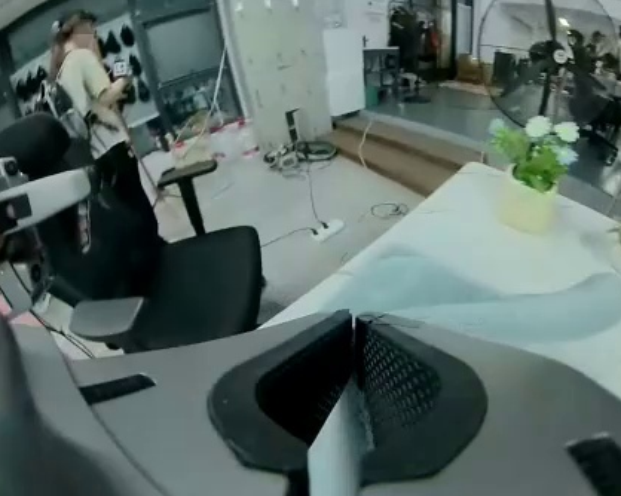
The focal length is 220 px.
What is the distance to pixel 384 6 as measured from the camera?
1.992 meters

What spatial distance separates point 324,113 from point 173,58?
1907 millimetres

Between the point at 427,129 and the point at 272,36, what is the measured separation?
1817mm

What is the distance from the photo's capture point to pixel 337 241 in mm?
1395

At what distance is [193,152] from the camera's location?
7.002ft

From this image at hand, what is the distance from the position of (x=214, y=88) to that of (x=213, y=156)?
913mm

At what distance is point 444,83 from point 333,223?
4.411m

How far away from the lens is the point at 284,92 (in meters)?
2.024

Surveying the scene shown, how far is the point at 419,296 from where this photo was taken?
0.849 feet

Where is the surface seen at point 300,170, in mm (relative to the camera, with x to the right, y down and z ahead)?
(-109, -749, 2109)

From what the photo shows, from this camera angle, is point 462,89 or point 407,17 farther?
point 462,89

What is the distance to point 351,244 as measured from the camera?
4.432 feet

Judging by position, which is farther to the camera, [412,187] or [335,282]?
[412,187]

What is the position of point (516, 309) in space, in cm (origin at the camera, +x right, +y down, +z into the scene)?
(24.3, 8.9, 20.6)

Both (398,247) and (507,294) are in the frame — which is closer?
(507,294)

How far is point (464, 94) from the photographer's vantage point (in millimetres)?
2595

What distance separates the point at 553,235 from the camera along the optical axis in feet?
0.803

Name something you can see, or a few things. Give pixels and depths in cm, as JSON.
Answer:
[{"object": "towel", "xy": [520, 315], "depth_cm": 20.0}]
